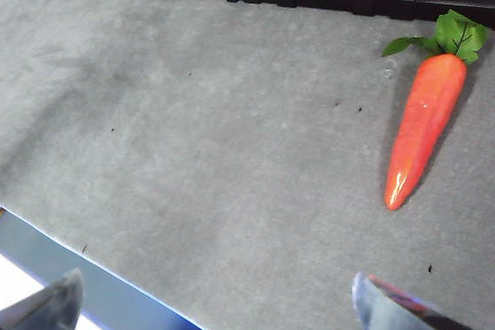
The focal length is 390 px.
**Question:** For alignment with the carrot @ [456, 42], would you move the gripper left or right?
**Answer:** right

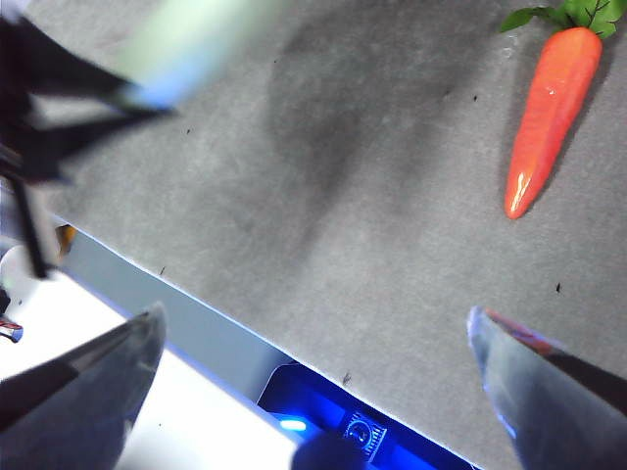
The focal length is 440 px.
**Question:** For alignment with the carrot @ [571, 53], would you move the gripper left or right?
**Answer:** right

